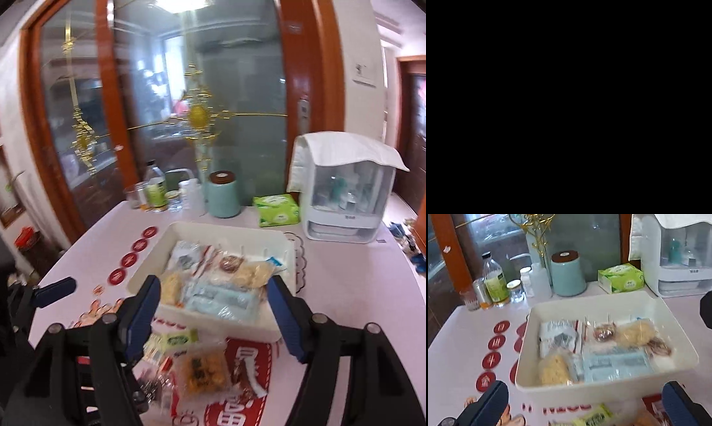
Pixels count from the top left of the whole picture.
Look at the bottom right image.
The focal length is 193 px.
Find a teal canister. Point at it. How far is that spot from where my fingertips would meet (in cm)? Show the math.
Where the fingertips would meet: pixel (582, 379), depth: about 13.1 cm
Teal canister: pixel (566, 273), depth: about 58.7 cm
Ahead = object depth - fingertip depth = 58.7 - 13.1 = 45.6 cm
Right of the fingertips: about -4.9 cm
Down from the fingertips: about -21.0 cm
Total distance = sqrt(ahead^2 + right^2 + down^2) = sqrt(45.6^2 + (-4.9)^2 + (-21.0)^2) = 50.4 cm
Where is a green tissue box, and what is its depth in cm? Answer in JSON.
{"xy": [620, 278], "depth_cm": 58.6}
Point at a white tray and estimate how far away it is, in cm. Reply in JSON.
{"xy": [615, 302], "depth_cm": 47.3}
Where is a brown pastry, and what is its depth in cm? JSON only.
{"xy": [604, 332], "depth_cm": 45.1}
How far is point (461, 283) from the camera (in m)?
0.648
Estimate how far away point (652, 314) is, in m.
0.485
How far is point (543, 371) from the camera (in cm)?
36.4
